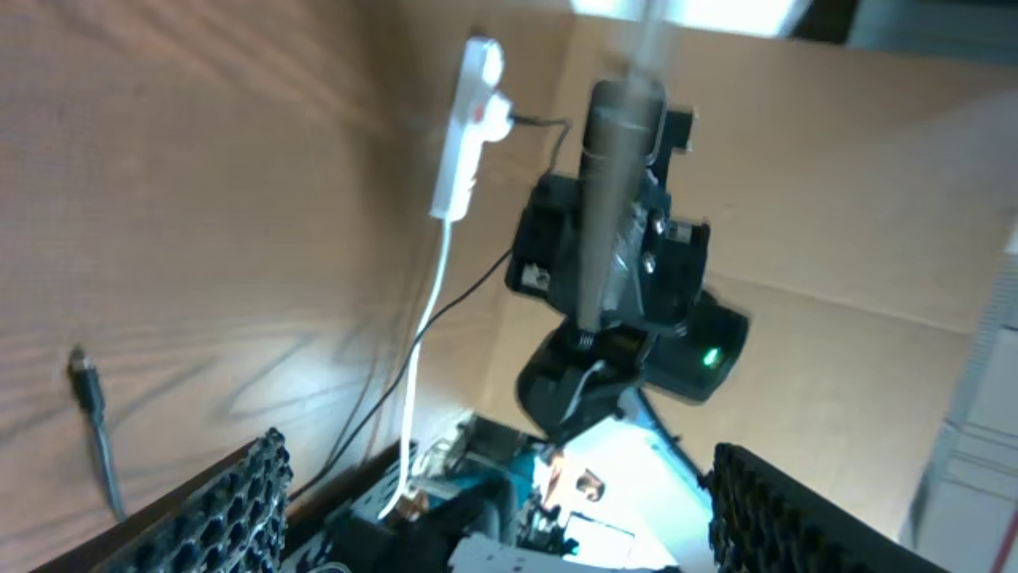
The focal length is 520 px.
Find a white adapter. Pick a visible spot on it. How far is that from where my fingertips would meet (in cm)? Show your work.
Where the fingertips would meet: pixel (507, 469), depth: about 9.5 cm
White adapter: pixel (479, 120), depth: about 56.9 cm
Ahead = object depth - fingertip depth = 56.9 - 9.5 = 47.4 cm
Right of the fingertips: about -3.6 cm
Down from the fingertips: about -21.7 cm
Total distance = sqrt(ahead^2 + right^2 + down^2) = sqrt(47.4^2 + (-3.6)^2 + (-21.7)^2) = 52.3 cm
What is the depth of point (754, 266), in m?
0.91
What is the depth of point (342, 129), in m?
0.42
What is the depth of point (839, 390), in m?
0.88
